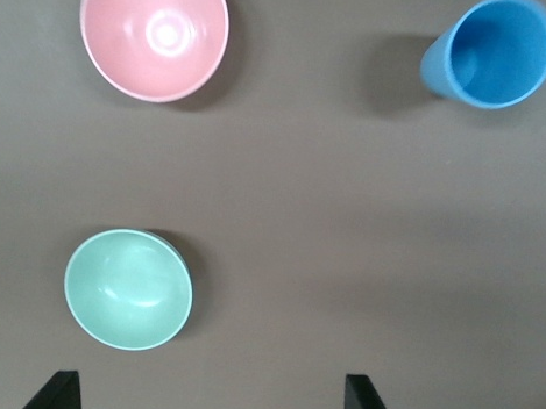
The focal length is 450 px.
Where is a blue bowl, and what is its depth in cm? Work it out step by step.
Pixel: (128, 281)
Endpoints: (65, 289), (191, 289)
Size in pixels = 191 - 65 = 126 px
True size ≈ 13.5 cm
Depth = focal length · true size / size in pixels = 450 · 13.5 / 126 = 48.2 cm
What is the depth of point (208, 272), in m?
0.520
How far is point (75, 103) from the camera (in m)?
0.483
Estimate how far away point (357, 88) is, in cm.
46.3
